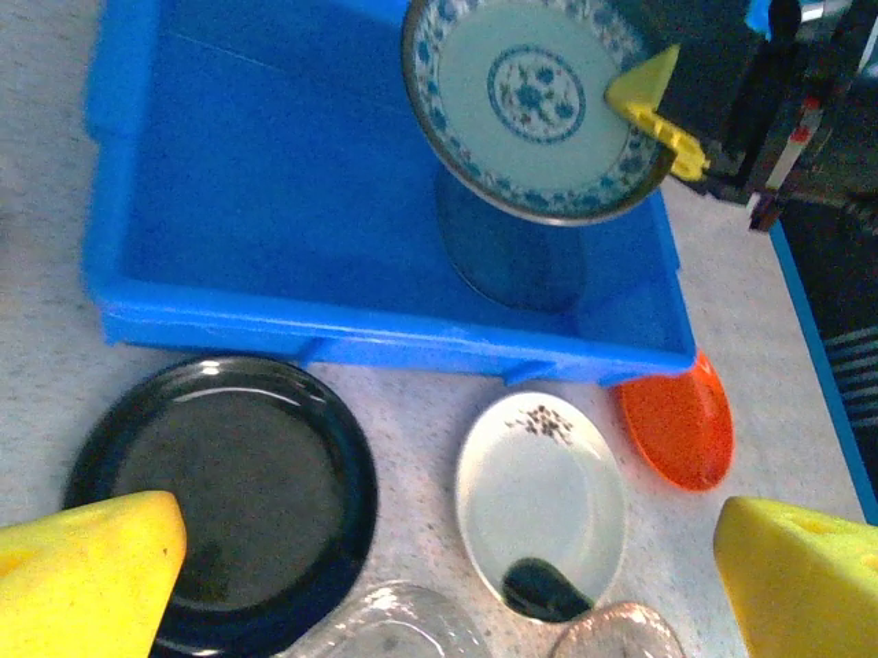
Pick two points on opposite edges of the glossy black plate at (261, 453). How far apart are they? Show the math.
Physical size: about 14.6 cm
Opposite edges: (158, 375), (308, 628)
Size in pixels = sqrt((308 - 158)^2 + (628 - 375)^2) = 294 px
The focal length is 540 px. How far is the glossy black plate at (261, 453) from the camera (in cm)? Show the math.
Depth = focal length * physical size / size in pixels = 540 * 14.6 / 294 = 26.8 cm
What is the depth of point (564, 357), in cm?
31.2
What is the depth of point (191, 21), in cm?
33.5
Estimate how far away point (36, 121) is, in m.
0.291
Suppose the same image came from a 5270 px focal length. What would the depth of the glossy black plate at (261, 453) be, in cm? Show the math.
Depth = focal length * physical size / size in pixels = 5270 * 14.6 / 294 = 261.7 cm
